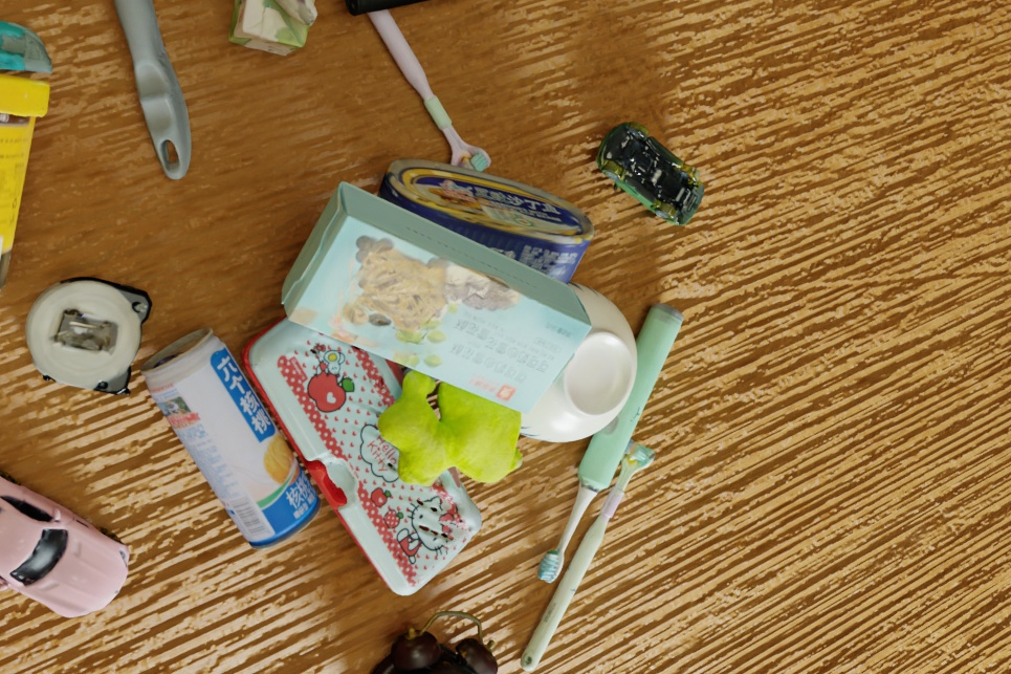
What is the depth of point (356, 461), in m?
0.596
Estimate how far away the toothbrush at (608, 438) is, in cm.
71.7
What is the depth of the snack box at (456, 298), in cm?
57.6
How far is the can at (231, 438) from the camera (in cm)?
59.5
